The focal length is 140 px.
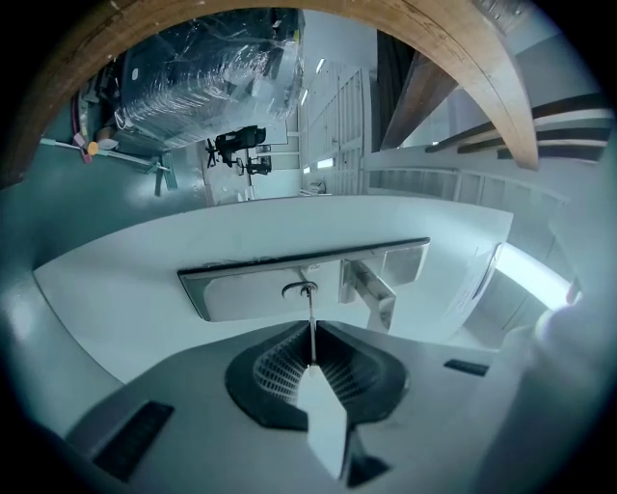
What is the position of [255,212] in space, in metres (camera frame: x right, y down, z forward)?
(-0.049, -0.032, 0.127)

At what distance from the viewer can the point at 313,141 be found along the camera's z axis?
3891 mm

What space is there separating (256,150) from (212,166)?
231.0cm

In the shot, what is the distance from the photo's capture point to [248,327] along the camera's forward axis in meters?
0.182

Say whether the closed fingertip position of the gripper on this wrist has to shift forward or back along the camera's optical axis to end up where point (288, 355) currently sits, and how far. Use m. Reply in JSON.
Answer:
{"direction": "back", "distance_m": 0.031}

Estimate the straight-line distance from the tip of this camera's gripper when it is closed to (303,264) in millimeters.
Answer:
54

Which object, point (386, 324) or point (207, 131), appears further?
point (207, 131)

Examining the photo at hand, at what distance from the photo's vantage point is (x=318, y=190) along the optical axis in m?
3.986

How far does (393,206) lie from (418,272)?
13.1 cm

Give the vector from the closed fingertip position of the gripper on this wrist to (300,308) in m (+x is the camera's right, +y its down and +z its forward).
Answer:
(-0.019, 0.020, 0.058)

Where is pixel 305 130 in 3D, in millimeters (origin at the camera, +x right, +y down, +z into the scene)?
(-155, -3881, 4070)

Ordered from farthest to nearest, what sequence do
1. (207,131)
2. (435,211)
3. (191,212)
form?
(207,131)
(435,211)
(191,212)

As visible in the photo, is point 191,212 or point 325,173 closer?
point 191,212

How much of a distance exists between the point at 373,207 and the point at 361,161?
8.313ft

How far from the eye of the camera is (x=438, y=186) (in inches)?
45.68

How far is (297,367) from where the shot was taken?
87 mm

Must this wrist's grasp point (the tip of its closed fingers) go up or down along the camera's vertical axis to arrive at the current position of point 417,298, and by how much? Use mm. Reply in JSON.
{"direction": "down", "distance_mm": 55}

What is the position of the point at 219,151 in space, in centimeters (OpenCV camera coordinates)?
(-163.7, -173.5, 210.9)

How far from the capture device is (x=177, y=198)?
1.141 meters

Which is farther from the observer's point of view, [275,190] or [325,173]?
[275,190]

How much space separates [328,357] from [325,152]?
4.054 m

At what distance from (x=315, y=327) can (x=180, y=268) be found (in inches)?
6.00

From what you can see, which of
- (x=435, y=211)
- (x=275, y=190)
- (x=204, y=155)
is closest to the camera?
(x=435, y=211)

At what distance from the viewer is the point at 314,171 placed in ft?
13.312

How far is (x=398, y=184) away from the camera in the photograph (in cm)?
170.5

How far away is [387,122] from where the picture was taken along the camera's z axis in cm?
136.7

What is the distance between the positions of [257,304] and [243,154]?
477.0 centimetres
